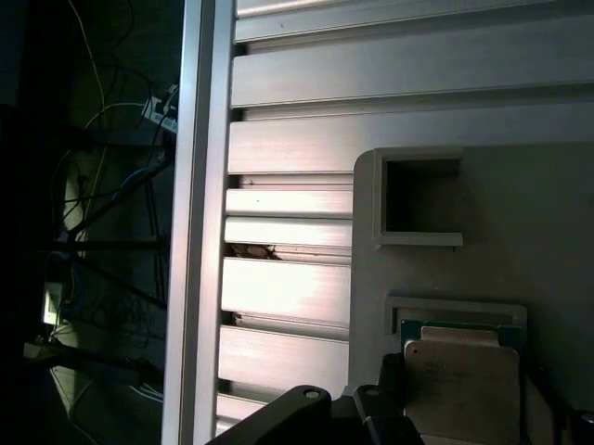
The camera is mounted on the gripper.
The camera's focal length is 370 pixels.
The distance between the lens and the chip at <460, 389> is 14 cm.
The depth of the spot at <451, 362> is 14 cm.
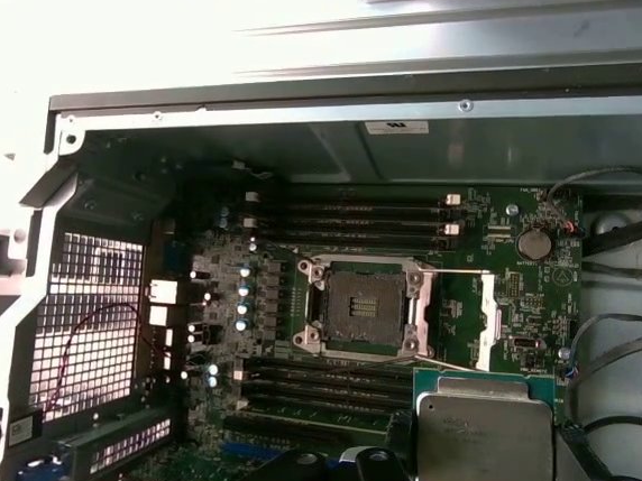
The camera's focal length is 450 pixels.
The distance between the lens and the cpu at <484, 438> is 14 cm.
The depth of the spot at <562, 257> is 31 cm.
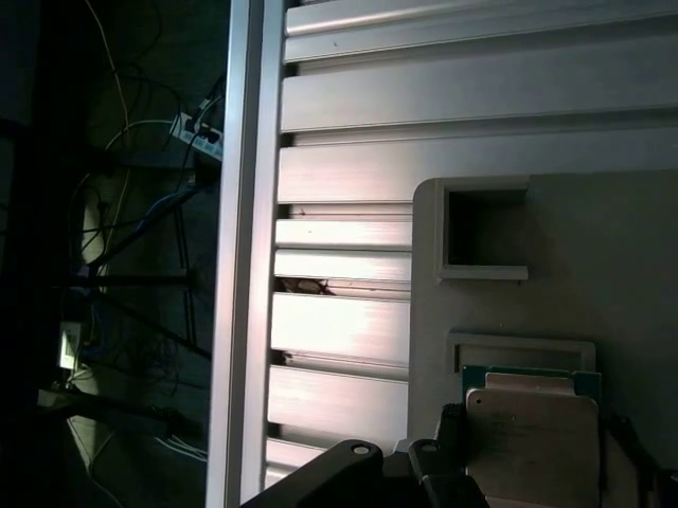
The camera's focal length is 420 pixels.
The distance between the lens and the cpu at <530, 451> is 13 cm.
The depth of the spot at <328, 176> is 23 cm.
